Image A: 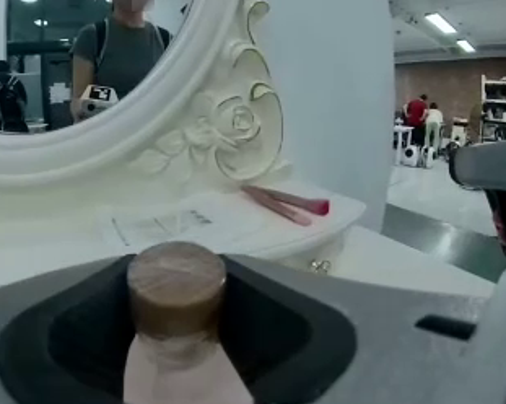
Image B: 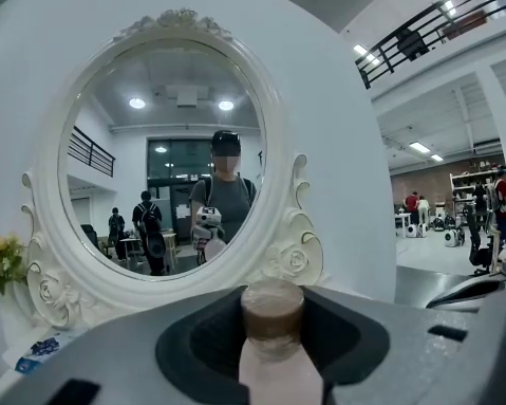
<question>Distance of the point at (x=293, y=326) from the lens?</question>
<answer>approximately 73 millimetres</answer>
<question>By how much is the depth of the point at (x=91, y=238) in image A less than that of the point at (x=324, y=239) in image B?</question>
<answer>187 millimetres</answer>
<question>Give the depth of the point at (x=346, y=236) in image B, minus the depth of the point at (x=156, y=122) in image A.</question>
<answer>173 millimetres</answer>
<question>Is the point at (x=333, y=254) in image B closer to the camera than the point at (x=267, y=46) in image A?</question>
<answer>no</answer>
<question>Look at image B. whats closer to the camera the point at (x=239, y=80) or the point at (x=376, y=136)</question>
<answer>the point at (x=239, y=80)</answer>
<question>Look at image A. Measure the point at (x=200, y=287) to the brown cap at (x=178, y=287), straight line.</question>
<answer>approximately 8 millimetres</answer>
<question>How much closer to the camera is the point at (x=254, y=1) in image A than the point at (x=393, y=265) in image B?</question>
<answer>242 millimetres</answer>
